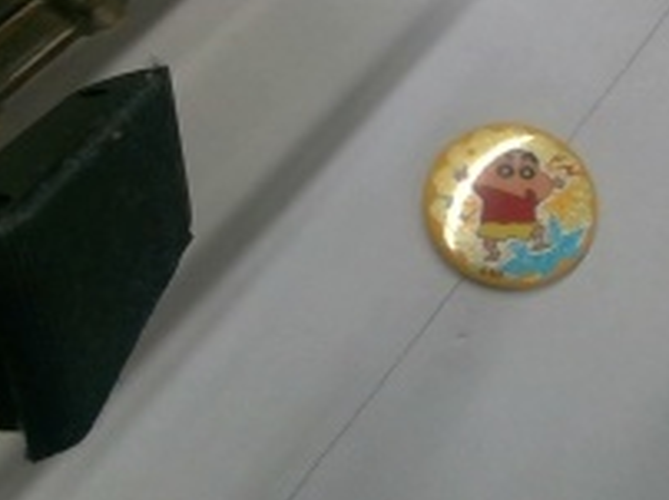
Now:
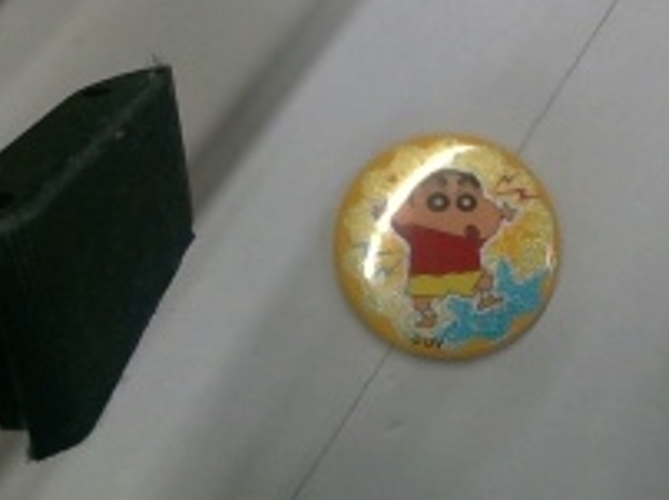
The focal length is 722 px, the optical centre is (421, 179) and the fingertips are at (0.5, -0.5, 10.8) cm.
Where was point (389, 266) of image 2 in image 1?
[466, 214]
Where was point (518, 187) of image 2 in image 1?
[566, 165]
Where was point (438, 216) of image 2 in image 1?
[505, 181]
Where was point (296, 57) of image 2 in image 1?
[398, 64]
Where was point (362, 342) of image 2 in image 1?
[441, 270]
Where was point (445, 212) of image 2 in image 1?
[510, 178]
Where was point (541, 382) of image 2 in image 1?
[580, 314]
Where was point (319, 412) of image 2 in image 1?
[404, 321]
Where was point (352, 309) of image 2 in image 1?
[434, 245]
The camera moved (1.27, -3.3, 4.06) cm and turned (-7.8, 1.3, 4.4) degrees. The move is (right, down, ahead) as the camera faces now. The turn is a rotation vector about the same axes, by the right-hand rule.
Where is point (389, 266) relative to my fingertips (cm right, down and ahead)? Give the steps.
In image 1: (466, 214)
Lens distortion: small
Corrected for the turn = (466, 214) rotated by (7.8, -1.3, -4.4) degrees = (448, 113)
Disparity in y = 113 - 266 = -153 px
Pixels from centre = 113 - 179 = -66 px
Depth = (focal length * move down - pixels from centre * move ahead) / disparity = (722 * (-3.3) - (-66) * 4.06) / (-153) = (-2382.6 - (-267.96)) / (-153) = -2114.64 / (-153) = 13.8 cm
Right of the camera = (x - centre x) * depth / focal length = (389 - 421) * 13.8 / 722 = -0.6 cm
Down from the camera = (y - centre y) * depth / focal length = (266 - 179) * 13.8 / 722 = 1.7 cm
From the fingertips = (right, down, depth) - fingertips = (-0.6, 1.7, 13.8) - (0.5, -0.5, 10.8) = (-1.1, 2.2, 3.0) cm
Between the fingers? no
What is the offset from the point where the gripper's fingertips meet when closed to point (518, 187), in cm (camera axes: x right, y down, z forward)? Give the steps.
In image 1: (566, 165)
Lens distortion: small
Corrected for the turn = (566, 165) rotated by (7.8, -1.3, -4.4) degrees = (545, 56)
Disparity in y = 56 - 187 = -131 px
Pixels from centre = 56 - 179 = -123 px
Depth = (focal length * move down - pixels from centre * move ahead) / disparity = (722 * (-3.3) - (-123) * 4.06) / (-131) = (-2382.6 - (-499.38)) / (-131) = -1883.22 / (-131) = 14.4 cm
Right of the camera = (x - centre x) * depth / focal length = (518 - 421) * 14.4 / 722 = 1.9 cm
Down from the camera = (y - centre y) * depth / focal length = (187 - 179) * 14.4 / 722 = 0.2 cm
From the fingertips = (right, down, depth) - fingertips = (1.9, 0.2, 14.4) - (0.5, -0.5, 10.8) = (1.4, 0.7, 3.6) cm
Between the fingers? no
